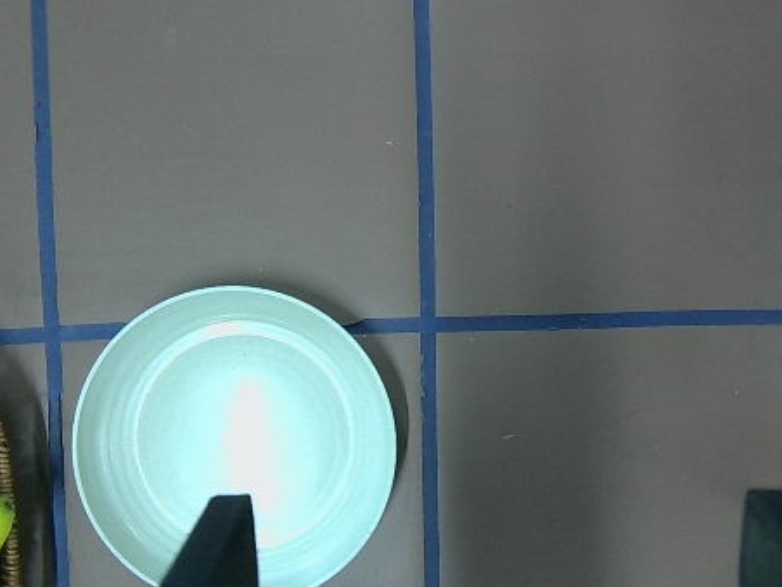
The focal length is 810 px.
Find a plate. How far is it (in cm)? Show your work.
Pixel: (230, 390)
Edges: (77, 413), (394, 469)
Size in the image = sqrt((394 - 77)**2 + (469 - 413)**2) = 322 px
Actual size ~ 19.6 cm
Distance from the camera = focal length * actual size / size in the image = 810 * 19.6 / 322 = 49.3 cm
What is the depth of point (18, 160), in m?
0.506
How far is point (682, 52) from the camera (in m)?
0.510
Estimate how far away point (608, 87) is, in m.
0.511
